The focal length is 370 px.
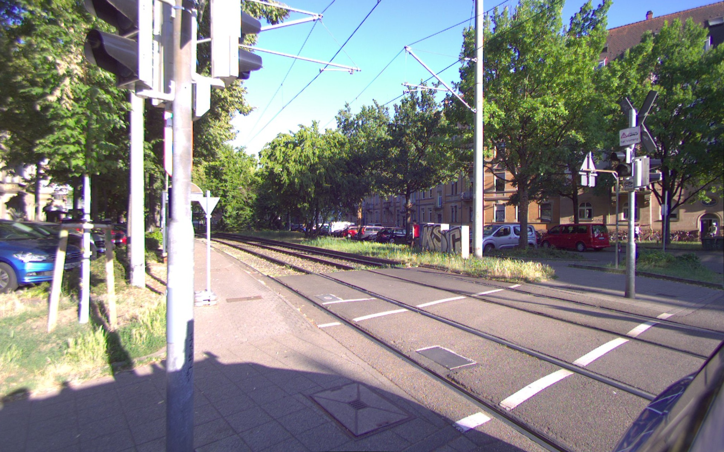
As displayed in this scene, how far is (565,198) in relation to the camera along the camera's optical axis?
4067 cm

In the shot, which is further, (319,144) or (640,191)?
(640,191)

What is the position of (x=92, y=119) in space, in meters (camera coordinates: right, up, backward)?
(-9.78, 3.62, -13.85)

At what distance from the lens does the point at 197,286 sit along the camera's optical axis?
28.0 feet

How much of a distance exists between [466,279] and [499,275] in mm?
936

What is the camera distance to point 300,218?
3044cm

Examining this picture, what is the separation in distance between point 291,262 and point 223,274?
545 cm

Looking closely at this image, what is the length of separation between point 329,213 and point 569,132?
1711 centimetres

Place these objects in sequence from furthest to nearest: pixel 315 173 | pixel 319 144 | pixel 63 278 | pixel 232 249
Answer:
pixel 319 144 > pixel 315 173 > pixel 232 249 > pixel 63 278

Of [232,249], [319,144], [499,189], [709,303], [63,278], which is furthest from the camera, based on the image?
[499,189]

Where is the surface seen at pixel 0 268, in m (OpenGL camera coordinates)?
(-7.31, -0.92, -7.67)

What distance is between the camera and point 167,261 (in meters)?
13.4

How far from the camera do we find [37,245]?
818cm

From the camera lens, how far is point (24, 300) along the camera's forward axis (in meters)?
6.56

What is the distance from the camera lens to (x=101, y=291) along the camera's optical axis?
23.3ft

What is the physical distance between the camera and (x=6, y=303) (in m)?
5.66

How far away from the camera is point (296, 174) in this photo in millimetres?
29688

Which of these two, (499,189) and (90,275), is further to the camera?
(499,189)

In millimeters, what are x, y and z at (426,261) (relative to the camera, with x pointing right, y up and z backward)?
(2425, -1362, -13166)

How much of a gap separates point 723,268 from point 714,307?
1084 centimetres

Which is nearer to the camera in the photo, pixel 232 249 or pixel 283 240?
pixel 232 249

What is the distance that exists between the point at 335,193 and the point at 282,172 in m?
4.51

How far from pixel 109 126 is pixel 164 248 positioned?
4.98m
